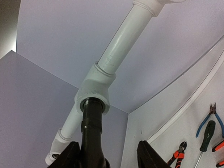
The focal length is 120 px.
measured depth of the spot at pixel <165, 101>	578 millimetres
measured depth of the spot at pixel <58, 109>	641 millimetres
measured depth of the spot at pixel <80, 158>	77 millimetres
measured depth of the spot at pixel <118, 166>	603 millimetres
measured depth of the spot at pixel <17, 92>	549 millimetres
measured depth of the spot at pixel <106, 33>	511 millimetres
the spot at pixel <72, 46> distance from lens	585 millimetres
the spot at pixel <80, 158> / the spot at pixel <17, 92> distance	690 millimetres
